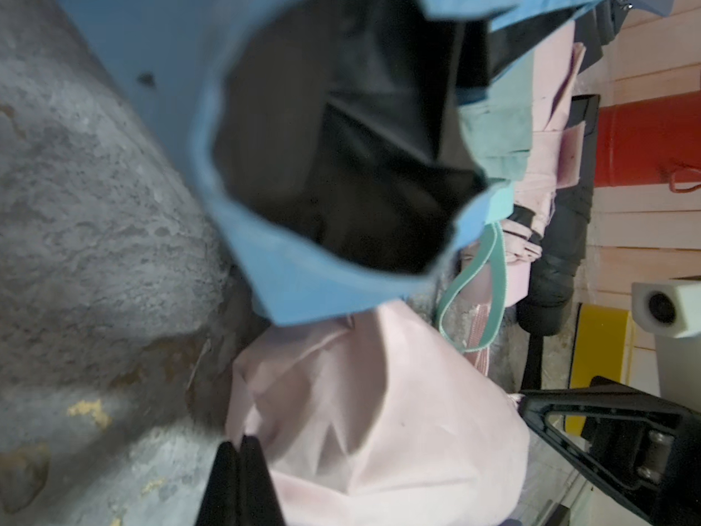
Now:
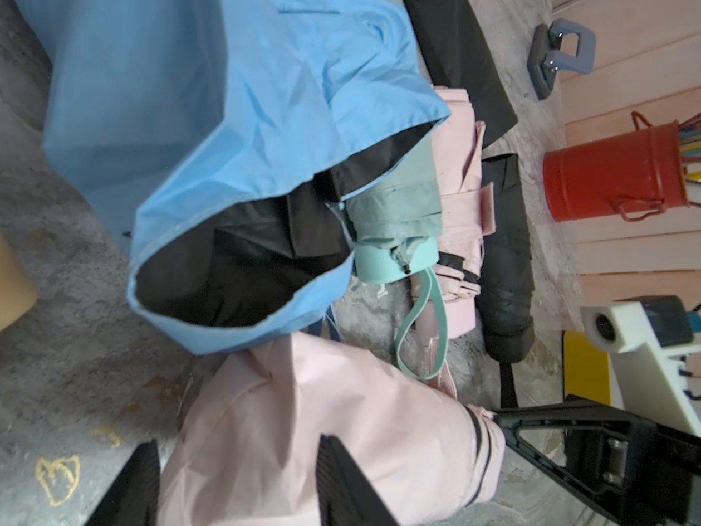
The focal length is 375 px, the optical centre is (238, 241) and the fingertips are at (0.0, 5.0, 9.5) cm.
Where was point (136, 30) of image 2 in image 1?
out of view
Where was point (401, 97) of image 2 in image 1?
out of view
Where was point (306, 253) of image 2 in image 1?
[449, 160]
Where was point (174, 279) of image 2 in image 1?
[272, 157]
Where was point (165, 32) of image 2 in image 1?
out of view
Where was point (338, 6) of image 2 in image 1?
out of view
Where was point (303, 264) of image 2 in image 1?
[430, 183]
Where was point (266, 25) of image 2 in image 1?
out of view
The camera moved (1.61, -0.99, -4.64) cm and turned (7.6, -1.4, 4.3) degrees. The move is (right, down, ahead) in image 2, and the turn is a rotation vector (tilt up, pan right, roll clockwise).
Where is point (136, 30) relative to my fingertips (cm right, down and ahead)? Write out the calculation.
In image 1: out of view, so can't triangulate
Depth ≈ 8.9 cm
Right of the camera ≈ -2.4 cm
Down from the camera ≈ -4.7 cm
From the fingertips = (right, down, depth) - fingertips = (-2.4, -4.7, 8.9) - (0.0, 5.0, 9.5) = (-2.4, -9.7, -0.6) cm
Would the fingertips close on that exact spot? no
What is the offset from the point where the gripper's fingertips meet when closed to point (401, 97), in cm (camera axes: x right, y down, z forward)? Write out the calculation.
In image 1: out of view, so can't triangulate
Depth ≈ 16.4 cm
Right of the camera ≈ 7.1 cm
Down from the camera ≈ -5.9 cm
From the fingertips = (right, down, depth) - fingertips = (7.1, -5.9, 16.4) - (0.0, 5.0, 9.5) = (7.1, -10.9, 6.9) cm
Would the fingertips close on that exact spot? no
